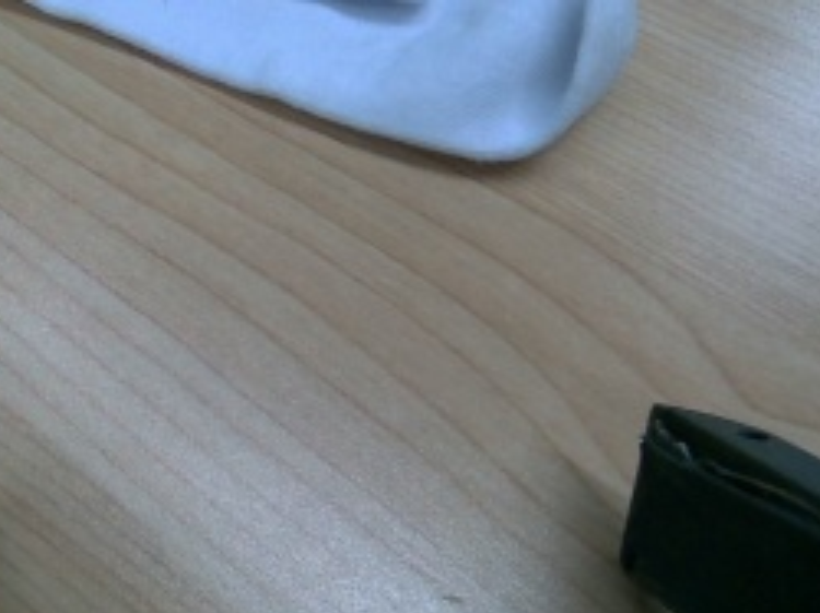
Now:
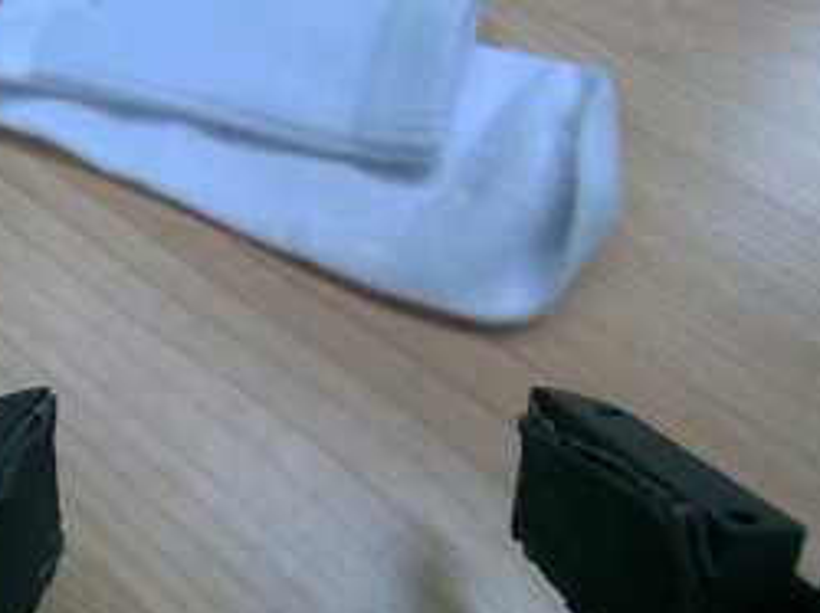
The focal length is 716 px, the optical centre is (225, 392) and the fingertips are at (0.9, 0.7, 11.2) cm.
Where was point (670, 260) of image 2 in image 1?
[685, 103]
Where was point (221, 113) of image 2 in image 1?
out of view
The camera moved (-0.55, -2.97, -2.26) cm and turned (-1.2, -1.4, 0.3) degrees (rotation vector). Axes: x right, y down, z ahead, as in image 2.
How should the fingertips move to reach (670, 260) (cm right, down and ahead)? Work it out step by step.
In image 1: (685, 103)
Lens distortion: small
Without the rotation = (685, 103) rotated by (1.2, 1.4, -0.3) degrees = (713, 78)
Parallax in y = 78 - 260 = -182 px
Pixels from centre = 78 - 392 = -314 px
Depth = (focal length · move down - pixels from centre · move ahead) / parallax = (716 · (-2.97) - (-314) · (-2.26)) / (-182) = (-2126.52 - 709.64) / (-182) = -2836.16 / (-182) = 15.6 cm
Right of the camera = (x - centre x) · depth / focal length = (670 - 225) · 15.6 / 716 = 9.7 cm
Down from the camera = (y - centre y) · depth / focal length = (260 - 392) · 15.6 / 716 = -2.9 cm
Offset = (right, down, depth) - fingertips = (9.7, -2.9, 15.6) - (0.9, 0.7, 11.2) = (8.8, -3.6, 4.4) cm
Between the fingers? no
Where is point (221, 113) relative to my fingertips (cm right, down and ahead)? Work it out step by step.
In image 1: out of view, so can't triangulate
Estimated depth ≈ 16.5 cm
Right of the camera = (x - centre x) · depth / focal length = (221 - 225) · 16.5 / 716 = -0.1 cm
Down from the camera = (y - centre y) · depth / focal length = (113 - 392) · 16.5 / 716 = -6.4 cm
Offset = (right, down, depth) - fingertips = (-0.1, -6.4, 16.5) - (0.9, 0.7, 11.2) = (-1.0, -7.1, 5.3) cm
Between the fingers? no
